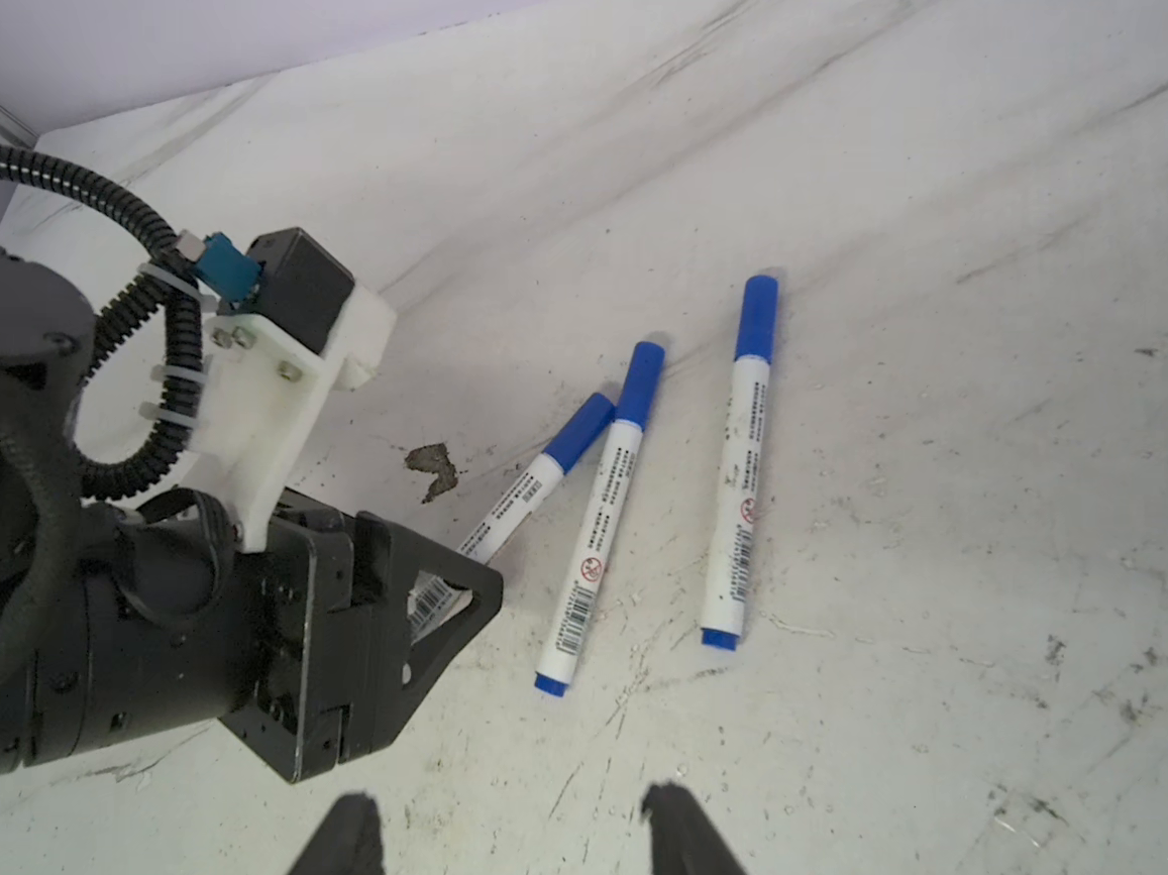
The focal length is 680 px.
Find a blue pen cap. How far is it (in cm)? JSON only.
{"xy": [761, 288], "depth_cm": 27.2}
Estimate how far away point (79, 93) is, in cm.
58.7
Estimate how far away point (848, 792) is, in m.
0.215
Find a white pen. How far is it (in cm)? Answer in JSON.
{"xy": [565, 633], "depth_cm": 26.3}
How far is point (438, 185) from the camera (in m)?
0.388
